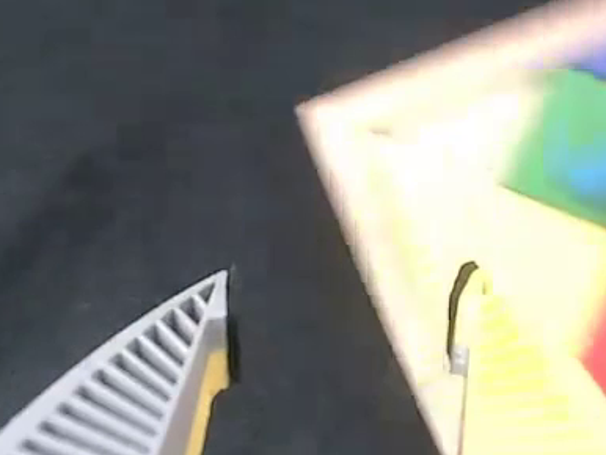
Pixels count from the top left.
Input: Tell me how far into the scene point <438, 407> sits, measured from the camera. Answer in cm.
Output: I'd estimate 18.0 cm.
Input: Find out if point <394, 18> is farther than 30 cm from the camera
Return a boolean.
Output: False
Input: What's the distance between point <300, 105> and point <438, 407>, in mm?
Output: Around 83 mm, point to point.
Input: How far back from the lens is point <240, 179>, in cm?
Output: Close to 18.4 cm.
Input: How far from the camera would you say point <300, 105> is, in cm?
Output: Maybe 18.5 cm.
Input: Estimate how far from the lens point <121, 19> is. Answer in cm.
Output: Roughly 18.7 cm from the viewpoint.
